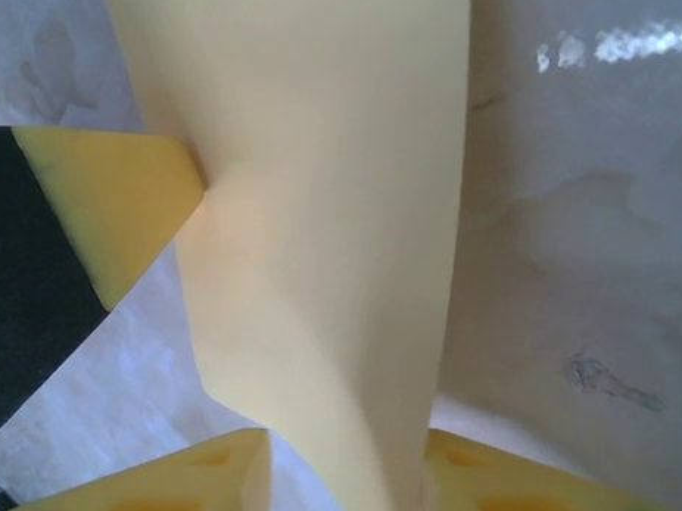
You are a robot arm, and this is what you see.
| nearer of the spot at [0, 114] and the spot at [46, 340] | The spot at [46, 340] |
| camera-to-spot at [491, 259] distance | 8.9 centimetres |
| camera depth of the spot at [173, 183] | 11.5 centimetres |
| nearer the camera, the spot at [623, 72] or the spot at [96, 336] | The spot at [623, 72] |
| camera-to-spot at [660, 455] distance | 8.2 centimetres |
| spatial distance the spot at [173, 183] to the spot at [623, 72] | 8.2 centimetres |
